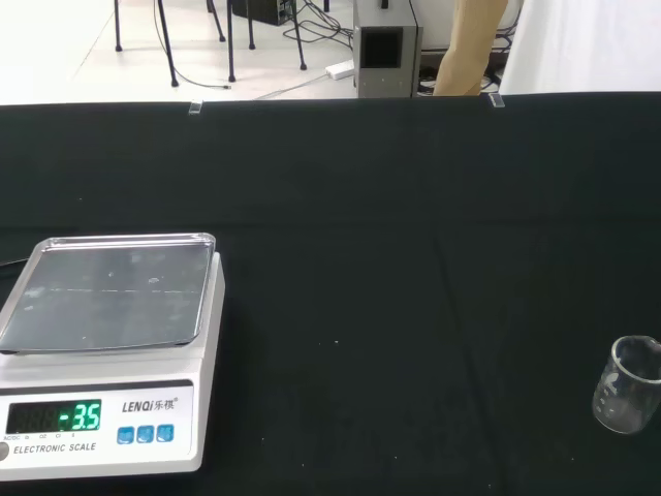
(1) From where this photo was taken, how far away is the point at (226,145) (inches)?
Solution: 37.4
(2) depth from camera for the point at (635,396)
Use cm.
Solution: 54.8
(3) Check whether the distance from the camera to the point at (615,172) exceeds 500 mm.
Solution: Yes
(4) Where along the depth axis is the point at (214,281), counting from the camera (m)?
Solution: 0.629
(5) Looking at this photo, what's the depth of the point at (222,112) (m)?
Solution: 1.027
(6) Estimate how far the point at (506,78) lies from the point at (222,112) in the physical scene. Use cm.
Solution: 111.0
